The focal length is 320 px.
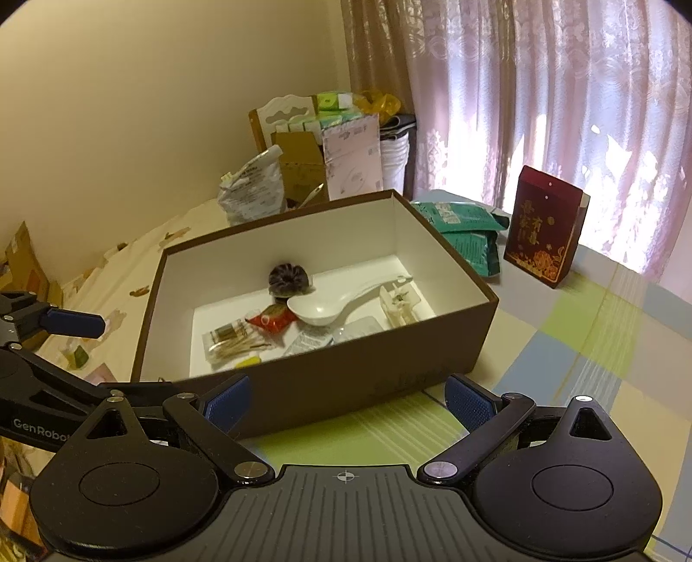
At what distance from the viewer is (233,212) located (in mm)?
1097

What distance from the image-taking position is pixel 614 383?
29.2cm

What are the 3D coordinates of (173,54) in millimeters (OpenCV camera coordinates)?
(-810, -1152, 1024)

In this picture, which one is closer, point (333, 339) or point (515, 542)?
point (515, 542)

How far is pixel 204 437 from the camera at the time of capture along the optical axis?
6.7cm

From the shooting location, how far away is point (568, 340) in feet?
1.168

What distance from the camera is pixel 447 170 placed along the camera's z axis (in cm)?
155.9

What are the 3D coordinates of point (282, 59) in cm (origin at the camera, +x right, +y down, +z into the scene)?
(-35.0, -133.7, 140.8)

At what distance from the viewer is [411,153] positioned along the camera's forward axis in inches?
62.50

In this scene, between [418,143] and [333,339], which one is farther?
[418,143]

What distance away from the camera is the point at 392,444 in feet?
0.978

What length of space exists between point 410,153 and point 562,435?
5.724ft

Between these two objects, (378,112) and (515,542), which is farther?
(378,112)

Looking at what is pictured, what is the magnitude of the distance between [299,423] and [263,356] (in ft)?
0.374

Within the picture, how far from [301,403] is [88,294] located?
1.309 m

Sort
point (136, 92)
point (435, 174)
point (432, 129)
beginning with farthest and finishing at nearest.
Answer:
1. point (435, 174)
2. point (432, 129)
3. point (136, 92)

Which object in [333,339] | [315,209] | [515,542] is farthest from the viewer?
[315,209]

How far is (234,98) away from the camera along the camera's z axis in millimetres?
1363

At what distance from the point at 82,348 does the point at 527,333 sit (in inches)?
46.03

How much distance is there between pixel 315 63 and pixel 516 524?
2108mm

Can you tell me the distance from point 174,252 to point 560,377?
1.745 ft

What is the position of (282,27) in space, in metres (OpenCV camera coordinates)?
(-0.349, -1.508, 1.291)

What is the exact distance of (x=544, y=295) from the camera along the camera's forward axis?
0.422 meters
